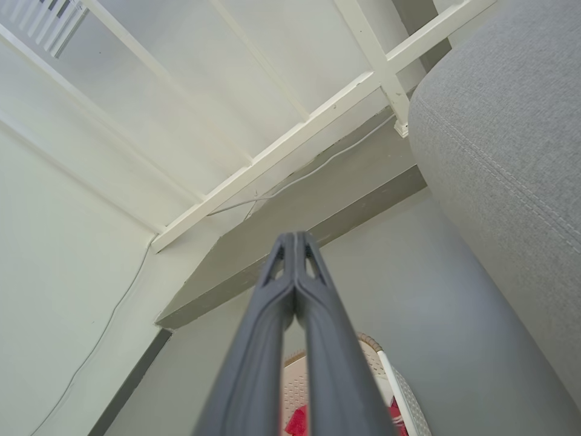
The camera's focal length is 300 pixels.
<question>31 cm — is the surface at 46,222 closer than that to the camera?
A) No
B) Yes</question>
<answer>A) No</answer>
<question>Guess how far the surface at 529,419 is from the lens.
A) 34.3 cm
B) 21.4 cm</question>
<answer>A) 34.3 cm</answer>
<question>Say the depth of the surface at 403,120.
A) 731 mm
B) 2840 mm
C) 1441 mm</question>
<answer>A) 731 mm</answer>
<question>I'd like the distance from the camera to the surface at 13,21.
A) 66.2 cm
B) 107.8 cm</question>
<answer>A) 66.2 cm</answer>
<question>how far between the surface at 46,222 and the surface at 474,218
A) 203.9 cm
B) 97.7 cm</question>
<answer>B) 97.7 cm</answer>
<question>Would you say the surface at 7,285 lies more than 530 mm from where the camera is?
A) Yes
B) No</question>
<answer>A) Yes</answer>
